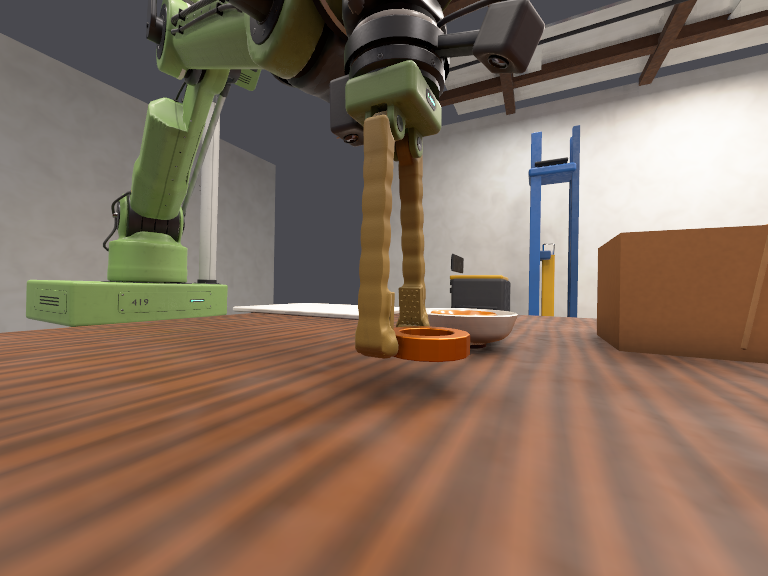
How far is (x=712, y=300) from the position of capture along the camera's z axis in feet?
1.001

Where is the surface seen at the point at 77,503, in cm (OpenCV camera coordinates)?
(-9.0, 6.3, 9.1)

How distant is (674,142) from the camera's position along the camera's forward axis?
5012 millimetres

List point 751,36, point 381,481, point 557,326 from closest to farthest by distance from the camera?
point 381,481 < point 557,326 < point 751,36

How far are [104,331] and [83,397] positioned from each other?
320 mm

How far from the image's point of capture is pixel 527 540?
8.0 cm

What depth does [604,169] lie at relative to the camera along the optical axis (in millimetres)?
5426

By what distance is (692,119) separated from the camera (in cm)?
491.7

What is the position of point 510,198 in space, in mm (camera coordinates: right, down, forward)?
(2506, -1773, 6103)

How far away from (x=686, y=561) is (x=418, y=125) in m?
0.228

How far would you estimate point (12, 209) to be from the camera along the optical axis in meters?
4.535

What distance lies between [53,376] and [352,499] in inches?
9.81

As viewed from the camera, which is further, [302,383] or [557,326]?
[557,326]

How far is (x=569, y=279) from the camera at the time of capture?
4.611m

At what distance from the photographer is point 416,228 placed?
0.233 meters

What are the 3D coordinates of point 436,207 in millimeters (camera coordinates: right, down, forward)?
(1154, -1770, 6771)

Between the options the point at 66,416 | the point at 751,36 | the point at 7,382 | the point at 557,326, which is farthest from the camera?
the point at 751,36

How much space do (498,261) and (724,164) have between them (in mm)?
3557

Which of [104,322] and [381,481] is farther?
[104,322]

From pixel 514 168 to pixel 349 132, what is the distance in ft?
22.278

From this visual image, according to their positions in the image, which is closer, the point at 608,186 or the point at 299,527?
the point at 299,527

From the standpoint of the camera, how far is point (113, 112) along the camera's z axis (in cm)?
559.5
